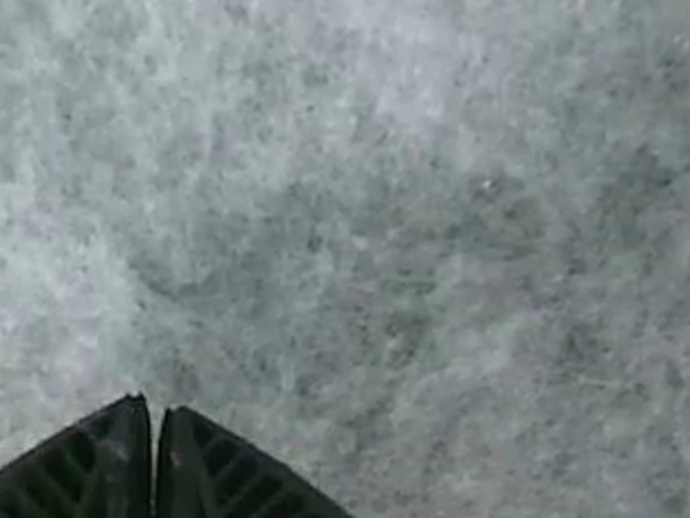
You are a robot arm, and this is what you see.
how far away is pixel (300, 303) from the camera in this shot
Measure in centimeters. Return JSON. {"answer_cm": 12.8}
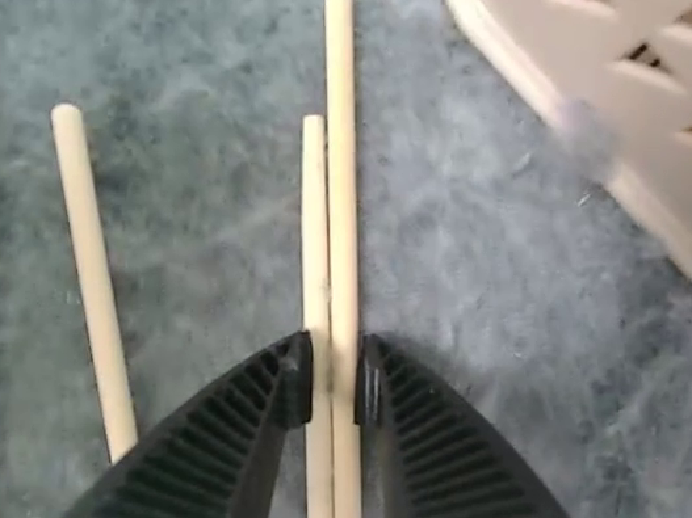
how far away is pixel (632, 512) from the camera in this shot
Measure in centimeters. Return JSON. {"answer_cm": 13.2}
